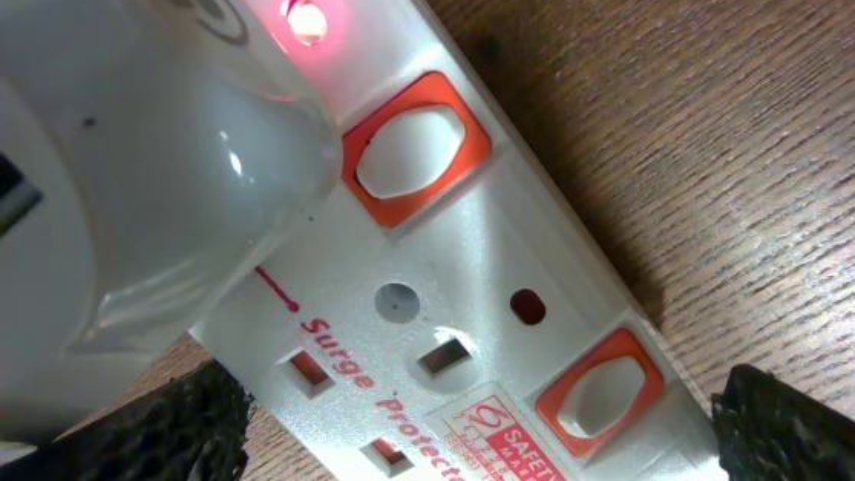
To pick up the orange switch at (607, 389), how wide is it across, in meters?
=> About 0.021 m.
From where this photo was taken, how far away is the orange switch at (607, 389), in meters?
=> About 0.087 m.
